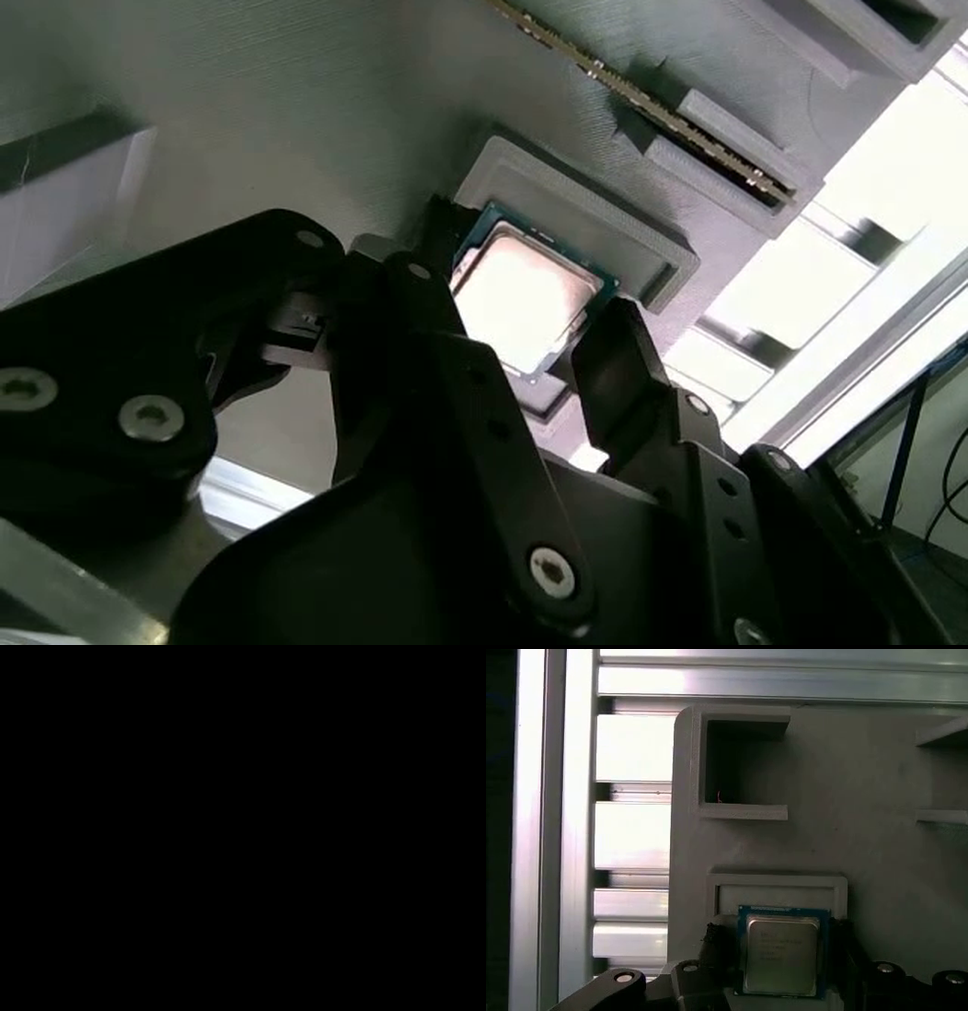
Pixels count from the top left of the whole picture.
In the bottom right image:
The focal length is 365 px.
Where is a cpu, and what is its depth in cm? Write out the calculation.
Pixel: (780, 955)
Edges: (739, 950), (828, 954)
Apparent size = √((828 - 739)² + (954 - 950)²) = 89 px
Physical size ≈ 3.6 cm
Distance = focal length · physical size / apparent size = 365 · 3.6 / 89 = 14.8 cm
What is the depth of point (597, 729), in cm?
16.8
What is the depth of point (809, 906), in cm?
15.1
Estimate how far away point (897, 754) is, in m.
0.163
